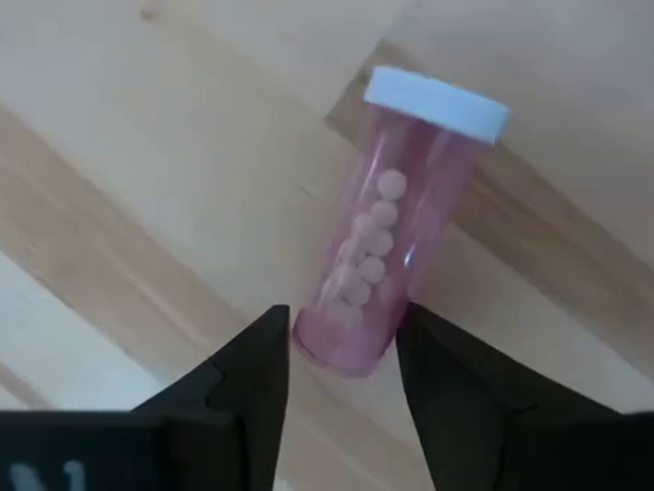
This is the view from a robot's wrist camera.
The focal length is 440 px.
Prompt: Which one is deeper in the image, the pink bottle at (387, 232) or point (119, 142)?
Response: Point (119, 142)

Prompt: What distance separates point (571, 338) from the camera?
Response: 10.6 cm

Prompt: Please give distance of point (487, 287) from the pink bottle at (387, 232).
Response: 3.3 cm

